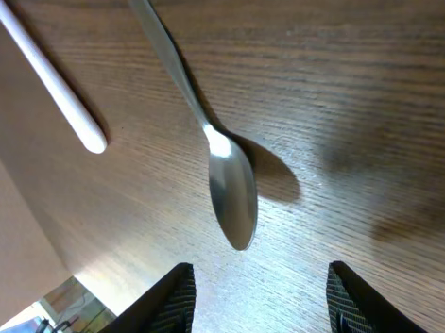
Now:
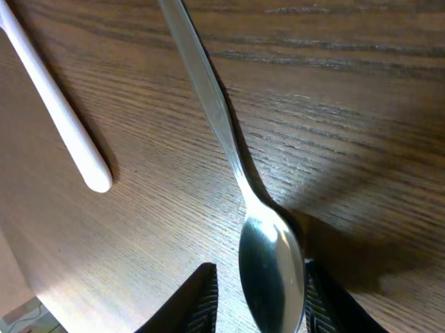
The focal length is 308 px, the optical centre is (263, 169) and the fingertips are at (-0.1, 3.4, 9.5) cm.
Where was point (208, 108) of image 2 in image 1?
[161, 54]
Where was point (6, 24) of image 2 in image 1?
[0, 13]
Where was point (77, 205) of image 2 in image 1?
[86, 173]
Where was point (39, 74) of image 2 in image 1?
[35, 57]
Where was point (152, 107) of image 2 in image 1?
[122, 64]
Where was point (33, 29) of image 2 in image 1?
[23, 14]
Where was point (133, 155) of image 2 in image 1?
[117, 113]
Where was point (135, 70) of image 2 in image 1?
[103, 33]
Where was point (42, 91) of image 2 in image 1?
[40, 72]
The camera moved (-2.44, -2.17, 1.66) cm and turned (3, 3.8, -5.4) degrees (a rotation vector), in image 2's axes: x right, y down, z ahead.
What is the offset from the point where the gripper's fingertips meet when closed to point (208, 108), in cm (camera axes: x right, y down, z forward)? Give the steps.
In image 1: (161, 54)
Lens distortion: small
Without the rotation = (161, 54) rotated by (-3, -3.8, 5.4) degrees = (151, 60)
Parallax in x = 151 - 208 = -57 px
Pixels from centre = 151 - 263 = -112 px
Depth = (focal length × move right - pixels from centre × move ahead) / parallax = (308 × (-2.44) - (-112) × 1.66) / (-57) = (-751.52 - (-185.92)) / (-57) = -565.6 / (-57) = 9.9 cm
Right of the camera = (x - centre x) × depth / focal length = (208 - 263) × 9.9 / 308 = -1.8 cm
Down from the camera = (y - centre y) × depth / focal length = (108 - 169) × 9.9 / 308 = -2.0 cm
Offset = (right, down, depth) - fingertips = (-1.8, -2.0, 9.9) - (-0.1, 3.4, 9.5) = (-1.7, -5.4, 0.4) cm
Would the fingertips close on that exact spot? no
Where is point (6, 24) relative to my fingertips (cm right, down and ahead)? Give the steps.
In image 1: (0, 13)
Lens distortion: small
Without the rotation = (0, 13) rotated by (-3, -3.8, 5.4) degrees = (-13, -1)
Parallax in y = -1 - 24 = -25 px
Pixels from centre = -1 - 169 = -170 px
Depth = (focal length × move down - pixels from centre × move ahead) / parallax = (308 × (-2.17) - (-170) × 1.66) / (-25) = (-668.36 - (-282.2)) / (-25) = -386.16 / (-25) = 15.4 cm
Right of the camera ≈ -13.1 cm
Down from the camera ≈ -7.3 cm
Offset = (right, down, depth) - fingertips = (-13.1, -7.3, 15.4) - (-0.1, 3.4, 9.5) = (-13.0, -10.7, 5.9) cm
Would the fingertips close on that exact spot? no
